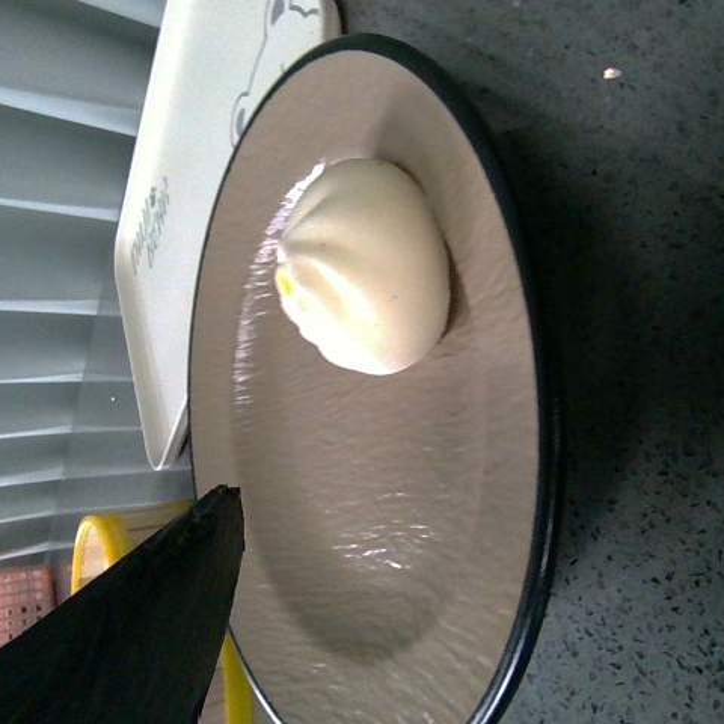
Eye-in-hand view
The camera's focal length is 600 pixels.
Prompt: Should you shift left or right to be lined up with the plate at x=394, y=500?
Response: left

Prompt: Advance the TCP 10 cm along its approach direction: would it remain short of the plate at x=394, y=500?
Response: no

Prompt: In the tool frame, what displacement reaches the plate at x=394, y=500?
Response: 1.8 cm left, 6.9 cm down, 7.7 cm forward

